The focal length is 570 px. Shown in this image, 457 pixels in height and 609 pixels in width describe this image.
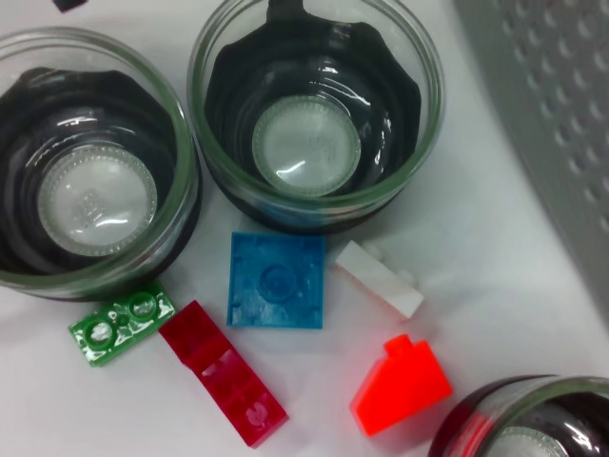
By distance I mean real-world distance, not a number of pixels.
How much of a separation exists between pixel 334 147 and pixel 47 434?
138 millimetres

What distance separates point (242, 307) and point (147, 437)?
51 millimetres

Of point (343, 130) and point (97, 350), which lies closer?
point (97, 350)

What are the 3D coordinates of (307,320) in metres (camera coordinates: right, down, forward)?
(-0.001, 0.030, 0.192)

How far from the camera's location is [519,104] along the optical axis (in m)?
0.194

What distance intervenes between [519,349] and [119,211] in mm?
149

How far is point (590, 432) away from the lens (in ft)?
0.617

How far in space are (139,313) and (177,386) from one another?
0.027 meters

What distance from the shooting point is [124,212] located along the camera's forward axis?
20.4cm

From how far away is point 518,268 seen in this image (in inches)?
8.38

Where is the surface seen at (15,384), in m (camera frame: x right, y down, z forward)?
(-0.095, 0.049, 0.188)

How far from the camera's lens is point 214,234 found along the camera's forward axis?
0.205 m

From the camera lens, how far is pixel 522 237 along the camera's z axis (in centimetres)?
21.5

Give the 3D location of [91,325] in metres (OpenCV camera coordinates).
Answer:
(-0.070, 0.030, 0.187)

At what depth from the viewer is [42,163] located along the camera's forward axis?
0.654 ft

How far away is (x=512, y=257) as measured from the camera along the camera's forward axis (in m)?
0.214

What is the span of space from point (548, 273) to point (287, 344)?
0.324 ft

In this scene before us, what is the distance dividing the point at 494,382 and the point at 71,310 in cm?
14.6

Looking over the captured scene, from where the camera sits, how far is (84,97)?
191 mm
